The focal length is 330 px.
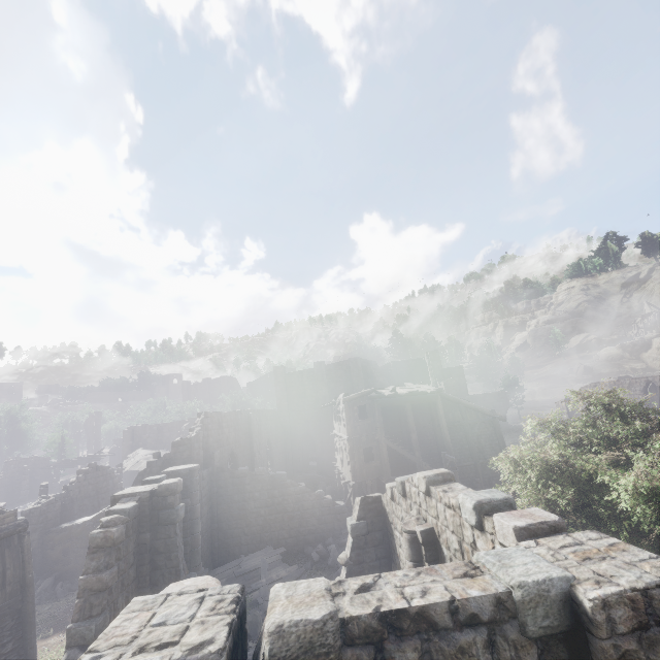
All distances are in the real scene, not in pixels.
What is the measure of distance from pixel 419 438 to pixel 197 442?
51.3ft

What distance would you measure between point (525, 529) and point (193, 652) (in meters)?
4.24

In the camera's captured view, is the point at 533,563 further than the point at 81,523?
No

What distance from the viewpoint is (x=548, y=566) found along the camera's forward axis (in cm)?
359

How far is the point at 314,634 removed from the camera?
308 cm

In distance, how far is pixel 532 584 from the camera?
11.0 ft

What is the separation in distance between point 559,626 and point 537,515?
1776 mm

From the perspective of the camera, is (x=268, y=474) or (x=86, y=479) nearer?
(x=268, y=474)

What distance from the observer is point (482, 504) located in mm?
5648

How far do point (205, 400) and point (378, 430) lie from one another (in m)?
50.2

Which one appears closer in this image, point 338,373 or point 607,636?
point 607,636

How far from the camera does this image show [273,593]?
3641 millimetres

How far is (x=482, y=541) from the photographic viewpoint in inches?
222

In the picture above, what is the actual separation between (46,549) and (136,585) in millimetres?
13985

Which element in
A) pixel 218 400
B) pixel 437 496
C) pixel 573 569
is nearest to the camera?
pixel 573 569

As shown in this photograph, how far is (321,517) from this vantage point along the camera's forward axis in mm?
20719

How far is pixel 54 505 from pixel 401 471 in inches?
893

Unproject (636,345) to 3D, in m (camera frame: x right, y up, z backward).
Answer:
(61.36, -3.20, -66.00)

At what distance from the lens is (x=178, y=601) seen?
3.69m

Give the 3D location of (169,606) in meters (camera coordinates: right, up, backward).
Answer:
(-1.75, -3.02, -3.59)

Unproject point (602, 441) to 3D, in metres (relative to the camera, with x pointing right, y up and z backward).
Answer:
(8.03, -3.30, -9.72)

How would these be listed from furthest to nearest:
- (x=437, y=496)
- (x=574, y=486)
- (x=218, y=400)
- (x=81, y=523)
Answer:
(x=218, y=400) > (x=81, y=523) > (x=574, y=486) > (x=437, y=496)

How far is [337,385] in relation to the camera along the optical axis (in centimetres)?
3878
